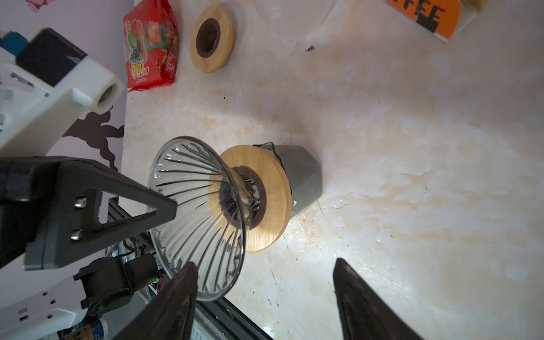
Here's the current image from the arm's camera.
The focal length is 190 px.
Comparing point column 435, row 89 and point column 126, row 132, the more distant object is point column 126, row 132.
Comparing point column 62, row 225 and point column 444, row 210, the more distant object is point column 444, row 210.
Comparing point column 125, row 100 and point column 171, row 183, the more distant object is point column 125, row 100.
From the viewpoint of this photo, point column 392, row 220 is 21 centimetres away.
